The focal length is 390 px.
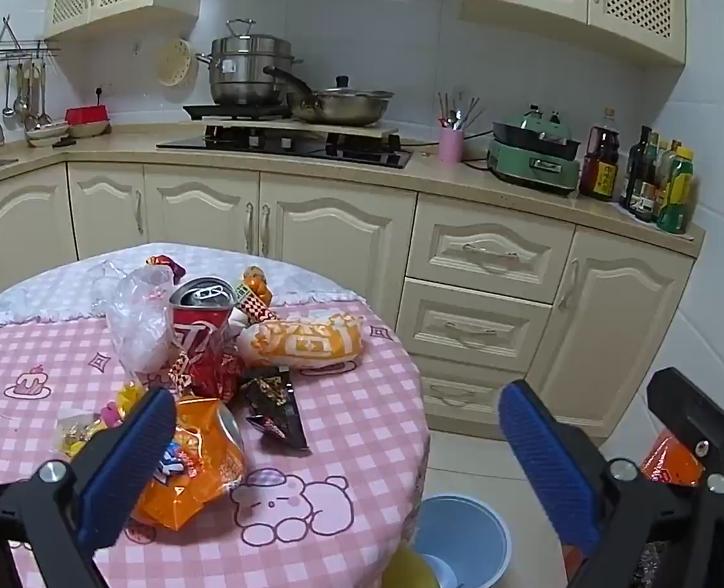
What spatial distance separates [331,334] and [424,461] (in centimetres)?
14.3

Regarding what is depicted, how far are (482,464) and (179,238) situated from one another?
1182mm

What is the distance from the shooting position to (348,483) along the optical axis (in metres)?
0.259

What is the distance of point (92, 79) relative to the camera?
1477 mm

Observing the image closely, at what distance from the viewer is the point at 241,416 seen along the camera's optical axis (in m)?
0.303

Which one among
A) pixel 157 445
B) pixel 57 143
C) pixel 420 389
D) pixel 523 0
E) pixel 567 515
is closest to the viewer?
pixel 567 515

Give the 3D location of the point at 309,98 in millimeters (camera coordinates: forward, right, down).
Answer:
(999, -141, -547)

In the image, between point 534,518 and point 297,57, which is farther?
point 297,57

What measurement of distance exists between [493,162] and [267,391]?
3.288ft

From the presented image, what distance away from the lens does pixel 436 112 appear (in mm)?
1318

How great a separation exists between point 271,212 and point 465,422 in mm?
874

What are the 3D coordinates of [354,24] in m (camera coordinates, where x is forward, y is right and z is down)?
(1.224, -0.013, -1.003)

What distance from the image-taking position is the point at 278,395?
0.329 m

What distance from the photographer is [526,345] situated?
3.377 ft

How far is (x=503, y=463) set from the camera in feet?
3.732

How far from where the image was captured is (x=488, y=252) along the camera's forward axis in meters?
0.941

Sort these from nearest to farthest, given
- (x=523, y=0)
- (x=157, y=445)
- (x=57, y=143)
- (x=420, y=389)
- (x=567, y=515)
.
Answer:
1. (x=567, y=515)
2. (x=157, y=445)
3. (x=420, y=389)
4. (x=523, y=0)
5. (x=57, y=143)

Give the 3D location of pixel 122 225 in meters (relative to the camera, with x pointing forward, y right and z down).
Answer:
(1.126, -0.796, -0.223)

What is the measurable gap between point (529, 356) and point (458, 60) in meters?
1.041

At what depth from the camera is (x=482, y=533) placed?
2.349 feet

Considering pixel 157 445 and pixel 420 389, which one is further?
pixel 420 389

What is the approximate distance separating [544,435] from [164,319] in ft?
1.049

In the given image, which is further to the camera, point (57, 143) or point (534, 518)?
point (57, 143)
